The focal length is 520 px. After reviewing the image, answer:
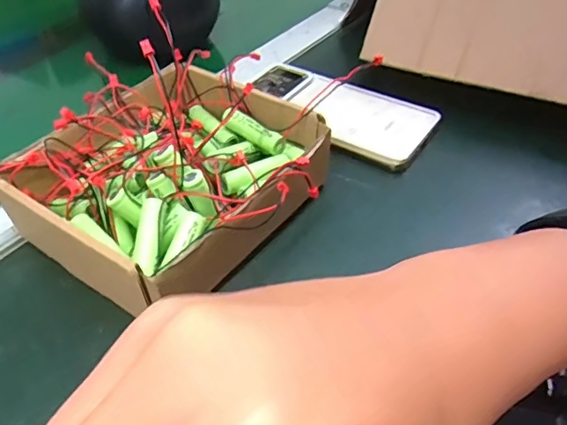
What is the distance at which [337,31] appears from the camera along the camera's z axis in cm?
53.0

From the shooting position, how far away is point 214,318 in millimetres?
91

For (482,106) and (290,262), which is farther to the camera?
(482,106)

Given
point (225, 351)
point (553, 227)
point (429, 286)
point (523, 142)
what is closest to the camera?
point (225, 351)

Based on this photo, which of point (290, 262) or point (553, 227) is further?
point (290, 262)

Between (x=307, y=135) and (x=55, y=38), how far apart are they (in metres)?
0.63

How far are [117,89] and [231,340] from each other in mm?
308

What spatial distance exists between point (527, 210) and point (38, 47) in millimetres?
746

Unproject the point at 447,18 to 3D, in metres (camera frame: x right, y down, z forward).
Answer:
(0.130, -0.153, 0.415)

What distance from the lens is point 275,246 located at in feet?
1.06

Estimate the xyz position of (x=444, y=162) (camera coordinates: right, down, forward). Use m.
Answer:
(0.120, -0.037, 0.387)

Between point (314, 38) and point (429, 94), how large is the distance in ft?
0.56

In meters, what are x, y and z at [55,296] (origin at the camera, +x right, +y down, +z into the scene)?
(-0.135, 0.050, 0.305)

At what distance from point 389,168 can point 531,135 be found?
0.11m

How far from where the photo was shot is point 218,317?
9.1 centimetres

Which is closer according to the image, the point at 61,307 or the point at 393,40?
the point at 61,307

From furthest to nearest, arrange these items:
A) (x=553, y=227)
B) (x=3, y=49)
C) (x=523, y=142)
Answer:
(x=3, y=49), (x=523, y=142), (x=553, y=227)

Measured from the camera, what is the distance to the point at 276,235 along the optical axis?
13.19 inches

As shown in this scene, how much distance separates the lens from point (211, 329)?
0.09 metres

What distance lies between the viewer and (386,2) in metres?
0.43

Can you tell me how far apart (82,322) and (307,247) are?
0.14 meters

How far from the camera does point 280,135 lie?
347 mm

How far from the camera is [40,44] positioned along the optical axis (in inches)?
31.49
